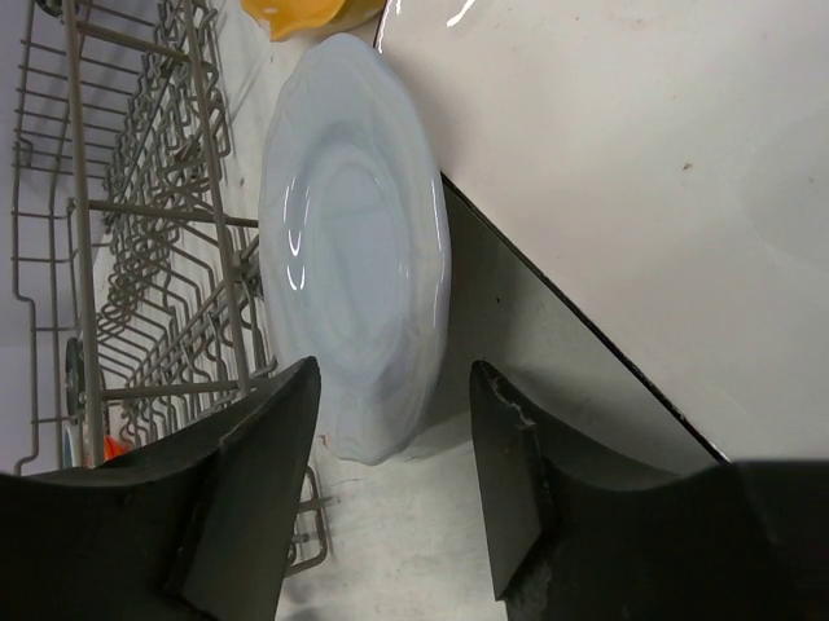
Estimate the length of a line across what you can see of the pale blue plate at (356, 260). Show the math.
True size ≈ 13.7 cm
Edge pixels: (355, 38), (355, 461)
Size in the image = 461 - 38 = 423 px
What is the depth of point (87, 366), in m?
0.186
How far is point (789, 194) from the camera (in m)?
0.099
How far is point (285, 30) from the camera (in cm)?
21.6
